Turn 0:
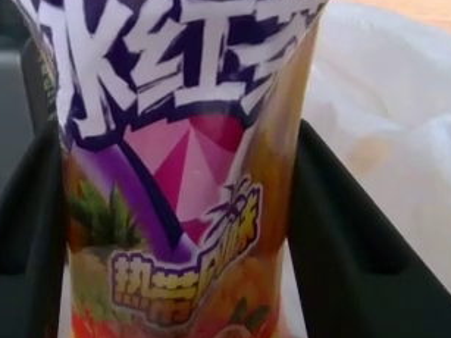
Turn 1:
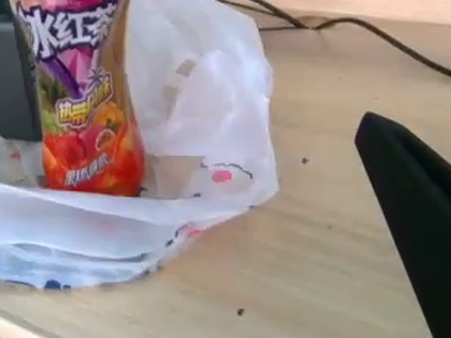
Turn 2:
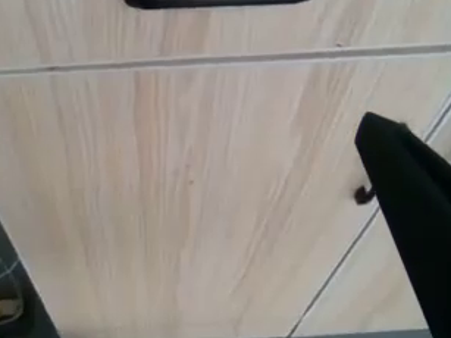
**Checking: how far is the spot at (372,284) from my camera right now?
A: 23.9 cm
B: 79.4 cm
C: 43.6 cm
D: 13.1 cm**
B

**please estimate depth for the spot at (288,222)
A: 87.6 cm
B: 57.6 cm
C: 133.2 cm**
B

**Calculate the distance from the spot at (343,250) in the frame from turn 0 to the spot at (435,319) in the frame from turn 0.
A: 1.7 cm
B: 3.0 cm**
A

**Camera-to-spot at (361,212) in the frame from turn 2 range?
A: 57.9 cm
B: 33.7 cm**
A

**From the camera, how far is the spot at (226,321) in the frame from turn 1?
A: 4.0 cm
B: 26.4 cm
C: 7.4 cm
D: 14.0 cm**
B

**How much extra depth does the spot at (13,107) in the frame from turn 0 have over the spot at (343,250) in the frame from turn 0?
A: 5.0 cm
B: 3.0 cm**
A

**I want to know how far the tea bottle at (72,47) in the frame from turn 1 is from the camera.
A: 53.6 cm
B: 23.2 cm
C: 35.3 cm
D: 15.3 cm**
B

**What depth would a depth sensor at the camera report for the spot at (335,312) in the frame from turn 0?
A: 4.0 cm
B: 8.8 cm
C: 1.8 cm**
B

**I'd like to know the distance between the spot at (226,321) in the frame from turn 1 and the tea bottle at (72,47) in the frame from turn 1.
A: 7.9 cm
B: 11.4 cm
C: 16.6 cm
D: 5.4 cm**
C

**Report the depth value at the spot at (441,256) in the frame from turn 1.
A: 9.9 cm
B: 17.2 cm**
A

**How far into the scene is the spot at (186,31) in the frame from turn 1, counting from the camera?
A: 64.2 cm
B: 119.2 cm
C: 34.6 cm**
C

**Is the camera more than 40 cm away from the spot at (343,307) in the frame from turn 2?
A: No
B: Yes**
B

